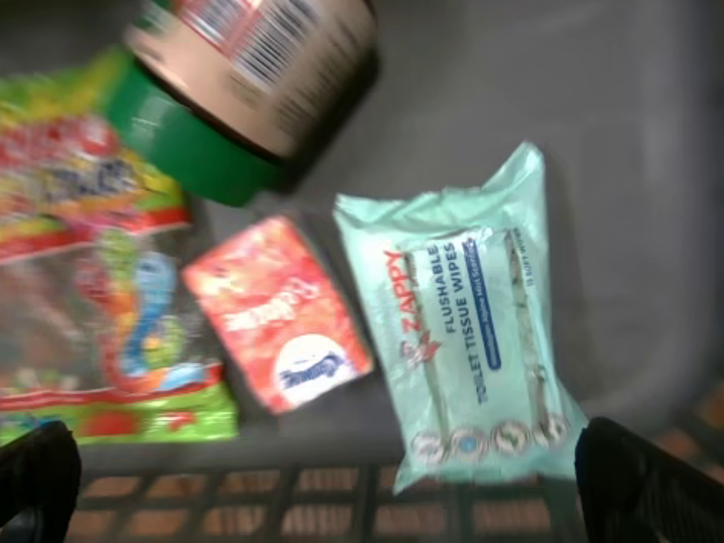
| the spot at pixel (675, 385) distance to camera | 204 mm. |
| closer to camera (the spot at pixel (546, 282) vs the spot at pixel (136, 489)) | The spot at pixel (546, 282). |
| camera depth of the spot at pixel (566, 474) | 195 mm. |
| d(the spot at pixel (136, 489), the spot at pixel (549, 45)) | 261 mm. |
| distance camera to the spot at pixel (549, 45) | 196 mm. |
